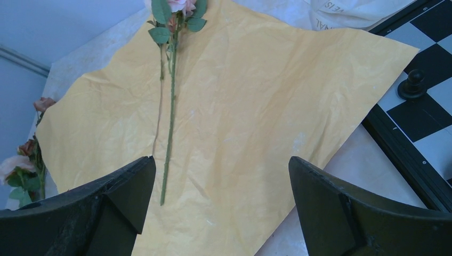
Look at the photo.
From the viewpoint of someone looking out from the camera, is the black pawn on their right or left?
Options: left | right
right
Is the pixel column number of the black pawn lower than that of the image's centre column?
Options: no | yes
no
